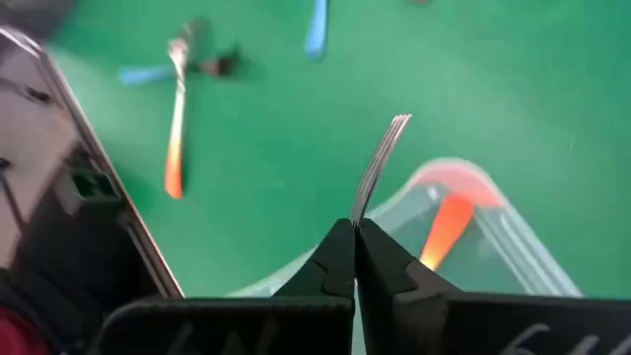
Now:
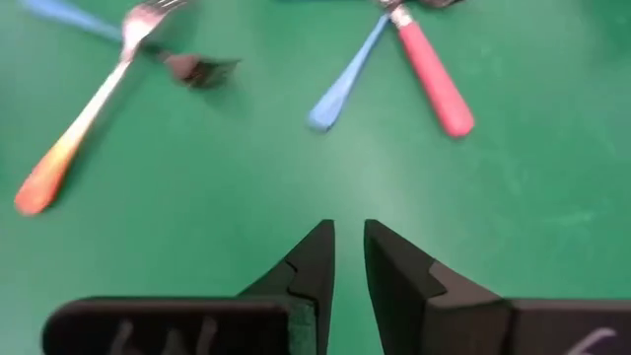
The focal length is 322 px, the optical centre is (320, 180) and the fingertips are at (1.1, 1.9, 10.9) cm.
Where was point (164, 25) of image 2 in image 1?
[194, 44]
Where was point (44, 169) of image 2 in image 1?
[171, 166]
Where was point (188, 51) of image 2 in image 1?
[212, 53]
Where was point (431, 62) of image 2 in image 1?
out of view
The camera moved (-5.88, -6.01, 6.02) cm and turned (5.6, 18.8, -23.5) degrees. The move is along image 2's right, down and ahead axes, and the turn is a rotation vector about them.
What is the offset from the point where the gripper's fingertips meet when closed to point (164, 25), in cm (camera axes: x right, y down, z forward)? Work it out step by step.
Same point in image 1: (194, 44)
Lens distortion: small
With the camera's turn undone = (194, 44) rotated by (-5.6, -18.8, 23.5) degrees = (136, -6)
Disparity in y = -6 - 25 = -31 px
Pixels from centre = -6 - 180 = -186 px
Depth = (focal length · move down - pixels from centre · move ahead) / disparity = (322 · (-6.01) - (-186) · 6.02) / (-31) = (-1935.22 - (-1119.72)) / (-31) = -815.5 / (-31) = 26.3 cm
Right of the camera ≈ -13.0 cm
Down from the camera ≈ -12.8 cm
Offset = (right, down, depth) - fingertips = (-13.0, -12.8, 26.3) - (1.1, 1.9, 10.9) = (-14.1, -14.7, 15.4) cm
Between the fingers? no
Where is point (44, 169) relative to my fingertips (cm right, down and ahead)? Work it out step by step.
Same point in image 1: (171, 166)
Lens distortion: small
With the camera's turn undone = (171, 166) rotated by (-5.6, -18.8, 23.5) degrees = (37, 101)
Disparity in y = 101 - 169 = -68 px
Pixels from centre = 101 - 180 = -79 px
Depth = (focal length · move down - pixels from centre · move ahead) / disparity = (322 · (-6.01) - (-79) · 6.02) / (-68) = (-1935.22 - (-475.58)) / (-68) = -1459.64 / (-68) = 21.5 cm
Right of the camera ≈ -18.7 cm
Down from the camera ≈ -0.8 cm
Offset = (right, down, depth) - fingertips = (-18.7, -0.8, 21.5) - (1.1, 1.9, 10.9) = (-19.8, -2.7, 10.6) cm
Between the fingers? no
